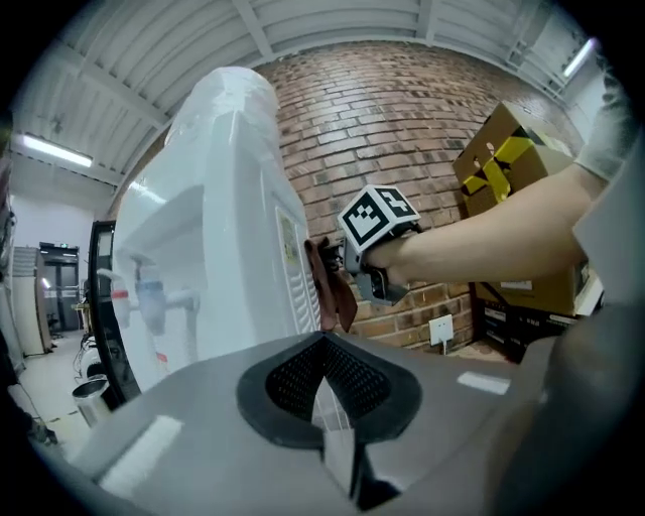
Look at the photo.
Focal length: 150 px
Which of the spot at (321, 129) and the spot at (264, 203) is at the greater distance from the camera?
=> The spot at (321, 129)
Check the photo: how much farther is the spot at (300, 211) than the spot at (291, 305)?
=> 16.5 cm
what is distance of the spot at (341, 339) to the camera
=> 9.4 cm
